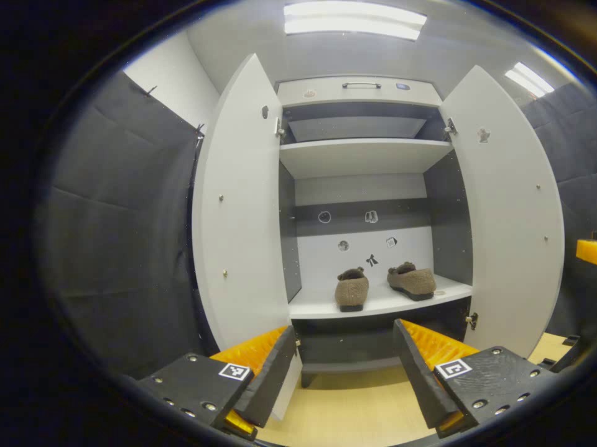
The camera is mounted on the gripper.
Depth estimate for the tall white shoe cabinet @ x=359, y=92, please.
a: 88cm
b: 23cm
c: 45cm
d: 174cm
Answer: c
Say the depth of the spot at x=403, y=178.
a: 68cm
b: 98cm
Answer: a
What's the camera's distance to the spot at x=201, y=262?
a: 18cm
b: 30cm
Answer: a
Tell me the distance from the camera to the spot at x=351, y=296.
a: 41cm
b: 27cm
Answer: a
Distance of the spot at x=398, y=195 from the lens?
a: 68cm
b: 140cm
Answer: a
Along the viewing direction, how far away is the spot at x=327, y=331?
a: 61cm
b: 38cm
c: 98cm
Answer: a
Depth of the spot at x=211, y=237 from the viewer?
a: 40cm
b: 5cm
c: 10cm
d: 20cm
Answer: d
